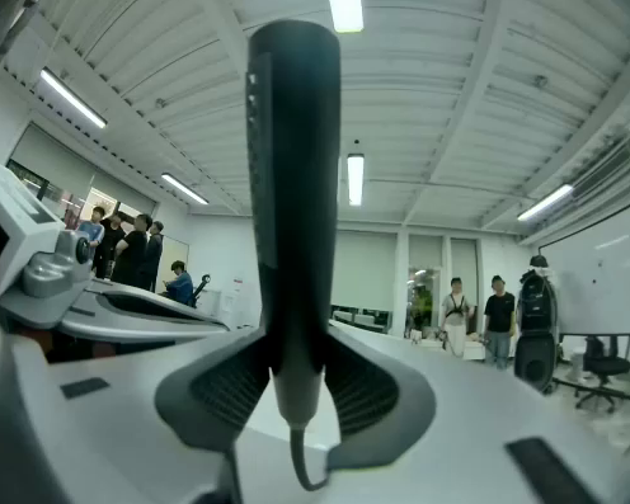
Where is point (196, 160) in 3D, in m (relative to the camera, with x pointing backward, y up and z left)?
(-2.577, 1.470, 1.938)

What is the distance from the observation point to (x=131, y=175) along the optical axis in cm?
287.7

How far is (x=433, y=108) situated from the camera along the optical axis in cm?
140.1

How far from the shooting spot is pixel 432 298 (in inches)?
137.88

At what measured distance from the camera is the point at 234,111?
5.438 ft

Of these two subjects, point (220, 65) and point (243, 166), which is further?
point (243, 166)

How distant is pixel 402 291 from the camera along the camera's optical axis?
11.773 feet

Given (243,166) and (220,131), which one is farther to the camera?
(243,166)

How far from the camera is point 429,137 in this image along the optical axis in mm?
1767

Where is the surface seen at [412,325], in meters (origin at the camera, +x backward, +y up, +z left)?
(-3.467, -1.445, -1.878)

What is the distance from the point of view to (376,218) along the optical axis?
3755 mm

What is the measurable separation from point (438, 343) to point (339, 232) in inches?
117.54

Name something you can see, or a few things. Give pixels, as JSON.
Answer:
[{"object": "hose", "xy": [302, 464]}]

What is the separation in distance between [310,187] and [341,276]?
392.1cm

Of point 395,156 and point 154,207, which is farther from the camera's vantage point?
point 154,207

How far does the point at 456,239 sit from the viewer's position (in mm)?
3624

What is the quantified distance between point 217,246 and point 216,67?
12.496 ft

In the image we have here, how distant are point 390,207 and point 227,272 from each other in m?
3.724
